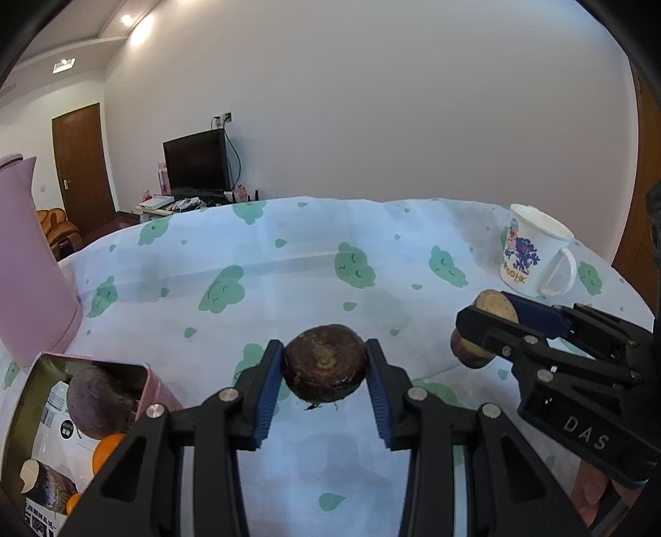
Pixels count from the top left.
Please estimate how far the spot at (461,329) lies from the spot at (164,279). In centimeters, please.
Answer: 29.7 cm.
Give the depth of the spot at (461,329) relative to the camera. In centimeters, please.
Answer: 12.3 cm.
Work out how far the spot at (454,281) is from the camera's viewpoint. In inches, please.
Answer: 10.7 in.
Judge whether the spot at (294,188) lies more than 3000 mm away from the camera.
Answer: No.
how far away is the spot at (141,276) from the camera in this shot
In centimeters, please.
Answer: 25.0 cm.
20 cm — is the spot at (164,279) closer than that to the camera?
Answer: No.
